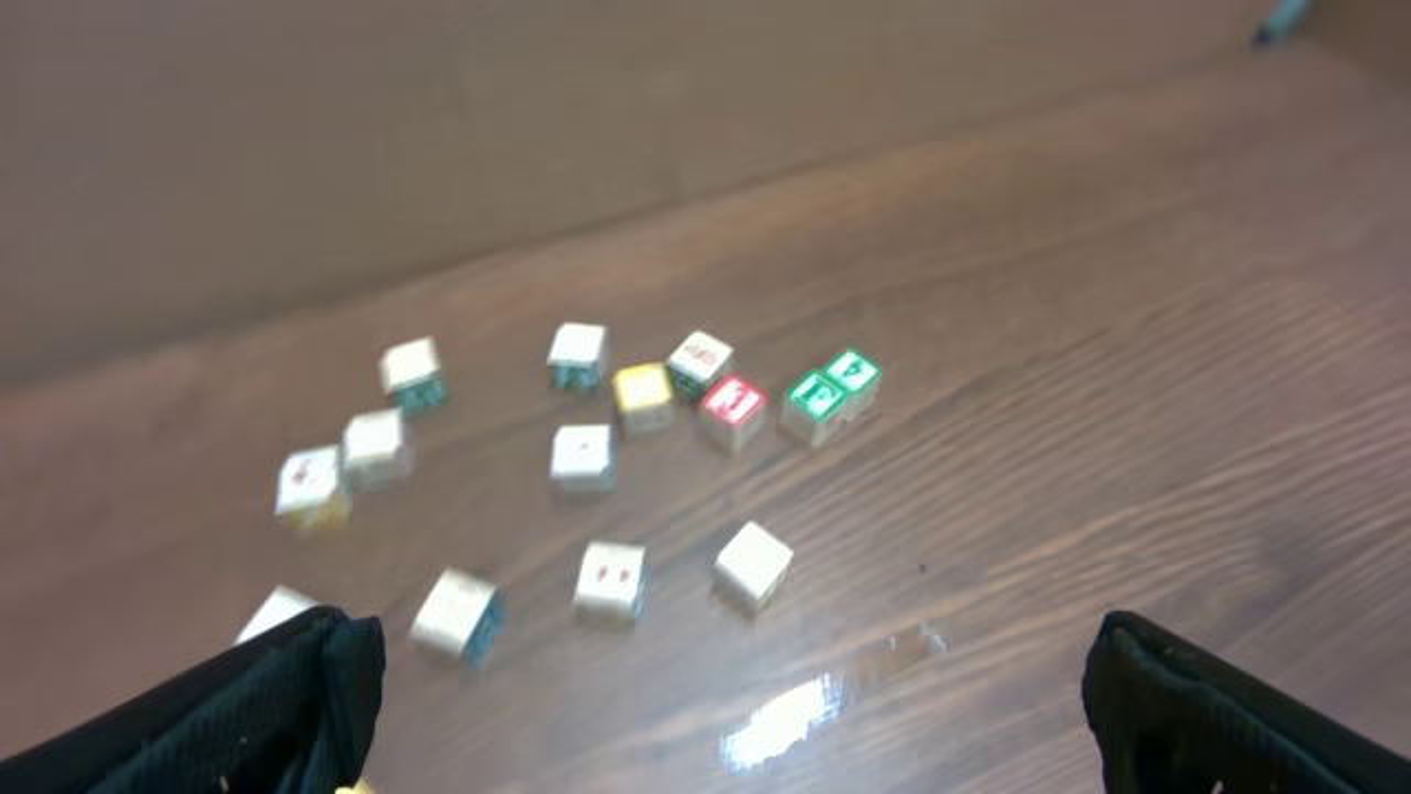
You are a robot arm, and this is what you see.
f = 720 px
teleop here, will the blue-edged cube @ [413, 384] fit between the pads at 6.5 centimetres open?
Yes.

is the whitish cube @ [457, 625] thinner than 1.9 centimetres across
No.

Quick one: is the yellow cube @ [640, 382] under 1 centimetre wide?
No.

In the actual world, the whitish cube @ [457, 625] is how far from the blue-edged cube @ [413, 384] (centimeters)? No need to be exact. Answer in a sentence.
My estimate is 17 centimetres.

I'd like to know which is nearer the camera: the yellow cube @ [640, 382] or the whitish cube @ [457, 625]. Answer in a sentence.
That's the whitish cube.

